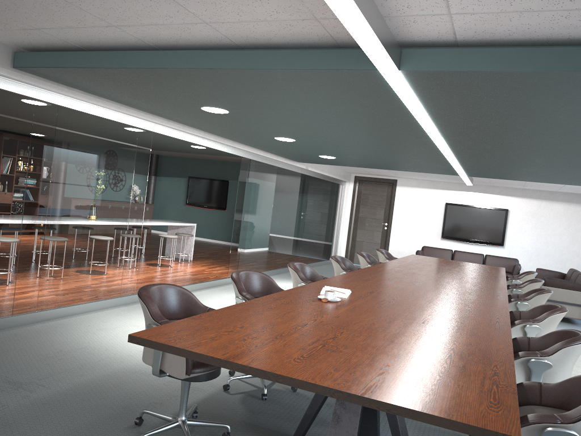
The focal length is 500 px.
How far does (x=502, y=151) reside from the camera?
492cm

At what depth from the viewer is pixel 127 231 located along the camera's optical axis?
5.28 meters

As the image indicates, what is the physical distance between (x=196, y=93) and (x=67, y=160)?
143cm

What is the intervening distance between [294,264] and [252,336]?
7.69 ft

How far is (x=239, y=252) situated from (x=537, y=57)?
5.75 m

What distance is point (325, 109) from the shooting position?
3.91 metres

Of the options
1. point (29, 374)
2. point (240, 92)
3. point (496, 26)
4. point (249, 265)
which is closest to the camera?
point (496, 26)

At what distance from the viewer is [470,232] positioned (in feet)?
36.3

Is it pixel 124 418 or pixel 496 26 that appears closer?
pixel 496 26

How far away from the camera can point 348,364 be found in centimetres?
187

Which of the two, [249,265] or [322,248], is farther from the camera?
[322,248]

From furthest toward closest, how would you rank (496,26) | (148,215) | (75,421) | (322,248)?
(148,215)
(322,248)
(75,421)
(496,26)

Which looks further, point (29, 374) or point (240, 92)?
point (240, 92)

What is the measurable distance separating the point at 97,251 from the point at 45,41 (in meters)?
2.13

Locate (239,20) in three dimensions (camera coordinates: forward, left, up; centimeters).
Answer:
(263, 27, 103)

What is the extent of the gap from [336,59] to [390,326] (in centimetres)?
146

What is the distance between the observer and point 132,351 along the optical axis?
390 centimetres

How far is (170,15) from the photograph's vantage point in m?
2.67

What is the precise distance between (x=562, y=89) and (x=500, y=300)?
195cm

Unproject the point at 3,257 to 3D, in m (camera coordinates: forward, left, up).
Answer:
(3.99, 2.28, -0.31)

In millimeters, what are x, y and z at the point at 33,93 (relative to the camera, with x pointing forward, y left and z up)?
(4044, 2063, 996)

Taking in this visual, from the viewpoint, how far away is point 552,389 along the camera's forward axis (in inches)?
81.9

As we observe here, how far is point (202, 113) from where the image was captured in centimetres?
478
